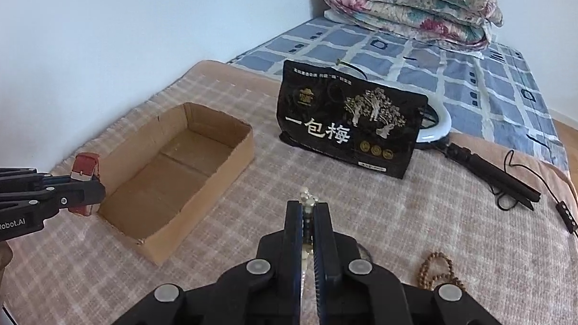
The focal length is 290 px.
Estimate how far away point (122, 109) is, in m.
0.574
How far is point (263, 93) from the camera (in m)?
0.659
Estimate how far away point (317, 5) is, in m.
1.256
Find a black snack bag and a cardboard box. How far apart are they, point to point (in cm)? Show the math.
Black snack bag: pixel (334, 113), depth ~ 46.6 cm
Cardboard box: pixel (164, 178), depth ~ 43.6 cm
Gap in the image plane ~ 29.3 cm
Depth gap = 46.6 - 43.6 = 3.0 cm
Straight-line distance = sqrt(gap in the image plane**2 + depth gap**2) = sqrt(29.3**2 + 3.0**2) = 29.5 cm
